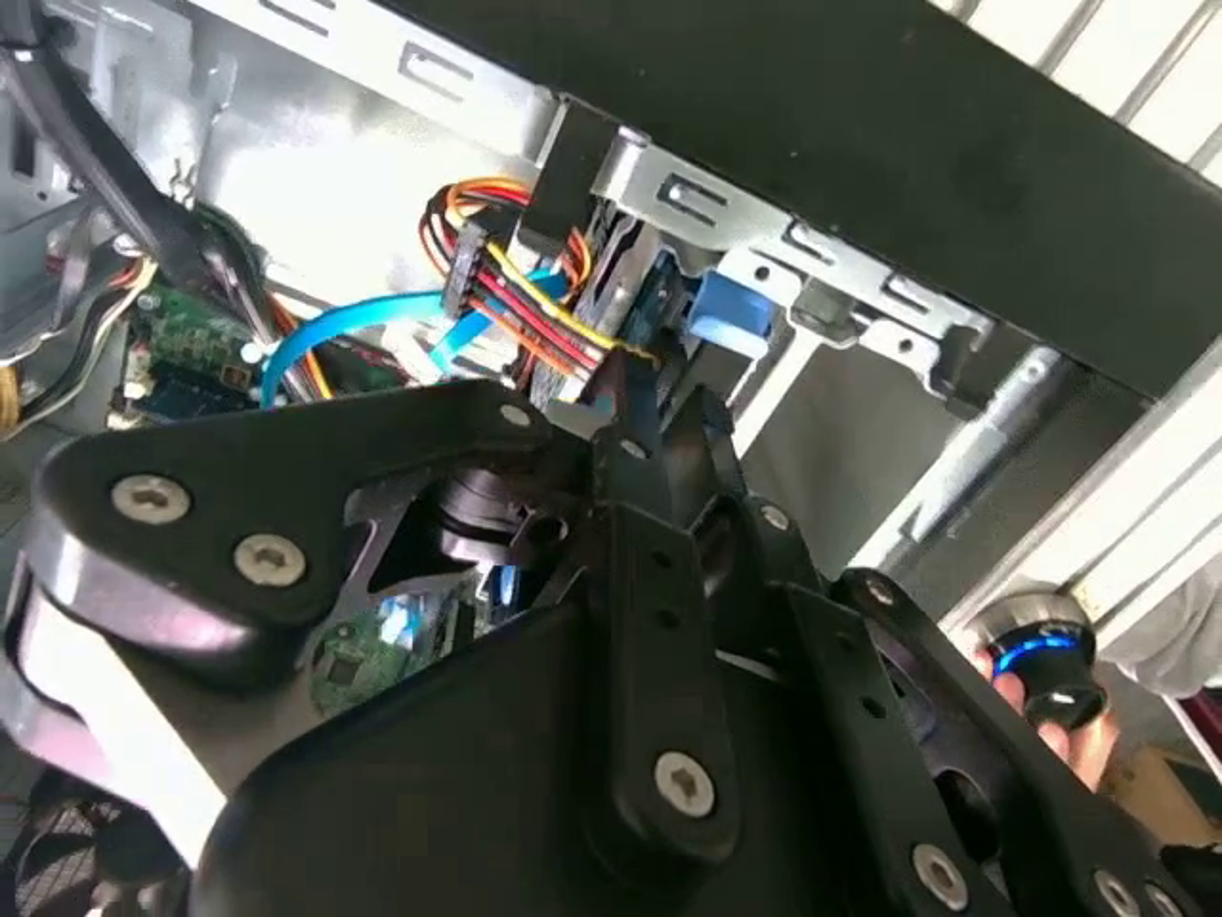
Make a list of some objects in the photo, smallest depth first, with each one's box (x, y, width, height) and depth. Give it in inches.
1. multicolored wire bundle: [418, 178, 229, 206], 6.3 in
2. multicolored wire bundle: [195, 203, 139, 196], 9.8 in
3. multicolored wire bundle: [0, 258, 157, 185], 11.2 in
4. green circuit board: [136, 287, 118, 103], 12.0 in
5. green circuit board: [311, 613, 100, 103], 16.3 in
6. cardboard box: [1102, 745, 120, 101], 67.6 in

